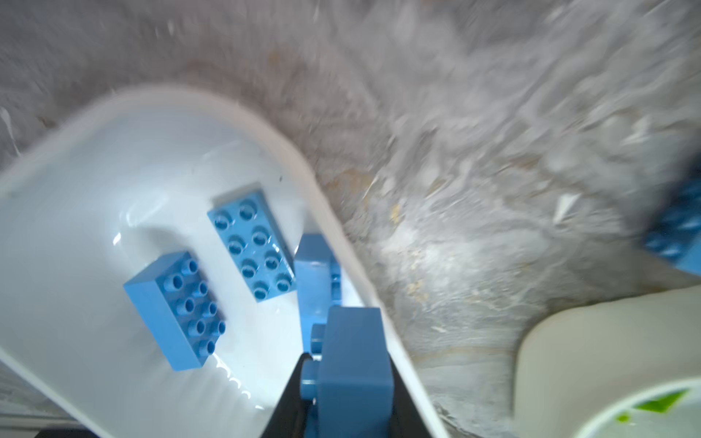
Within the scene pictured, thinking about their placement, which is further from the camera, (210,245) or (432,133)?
(210,245)

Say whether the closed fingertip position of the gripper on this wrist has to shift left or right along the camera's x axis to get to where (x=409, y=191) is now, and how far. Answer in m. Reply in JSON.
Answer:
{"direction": "right", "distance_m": 0.041}

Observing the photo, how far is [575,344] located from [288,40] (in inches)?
9.13

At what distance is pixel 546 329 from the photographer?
172mm

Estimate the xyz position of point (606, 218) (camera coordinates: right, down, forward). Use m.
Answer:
(0.168, -0.005, 0.155)

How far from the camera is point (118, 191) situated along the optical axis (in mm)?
128

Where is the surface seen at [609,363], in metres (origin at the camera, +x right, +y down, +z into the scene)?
(0.144, 0.069, 0.132)

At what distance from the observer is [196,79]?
128 millimetres

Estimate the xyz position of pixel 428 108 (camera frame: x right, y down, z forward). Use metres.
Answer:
(0.047, -0.060, 0.133)

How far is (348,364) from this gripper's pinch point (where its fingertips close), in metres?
0.03

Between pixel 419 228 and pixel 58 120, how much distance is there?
0.707ft

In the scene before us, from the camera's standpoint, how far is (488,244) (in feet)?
0.53

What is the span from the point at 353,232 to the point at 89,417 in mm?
166

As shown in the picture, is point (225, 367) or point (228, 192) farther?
point (225, 367)

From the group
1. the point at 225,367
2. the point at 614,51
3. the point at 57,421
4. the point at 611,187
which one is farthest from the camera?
the point at 57,421

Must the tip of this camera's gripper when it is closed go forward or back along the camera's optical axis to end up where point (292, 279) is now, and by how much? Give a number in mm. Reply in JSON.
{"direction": "forward", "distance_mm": 63}

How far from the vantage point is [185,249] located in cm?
15.9

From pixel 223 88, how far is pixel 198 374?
18.5 centimetres

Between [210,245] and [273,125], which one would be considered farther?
[210,245]

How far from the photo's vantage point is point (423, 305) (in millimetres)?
179

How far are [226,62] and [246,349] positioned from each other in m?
0.18

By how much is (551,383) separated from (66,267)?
0.28 m

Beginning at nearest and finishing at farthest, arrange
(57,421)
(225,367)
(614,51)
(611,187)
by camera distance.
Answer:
1. (614,51)
2. (611,187)
3. (225,367)
4. (57,421)

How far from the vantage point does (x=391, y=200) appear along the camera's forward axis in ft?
0.50

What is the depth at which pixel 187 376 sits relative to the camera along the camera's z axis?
176 millimetres

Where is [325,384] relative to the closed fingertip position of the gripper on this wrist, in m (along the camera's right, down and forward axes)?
(-0.004, -0.013, -0.032)

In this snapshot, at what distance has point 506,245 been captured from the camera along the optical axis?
0.530 feet
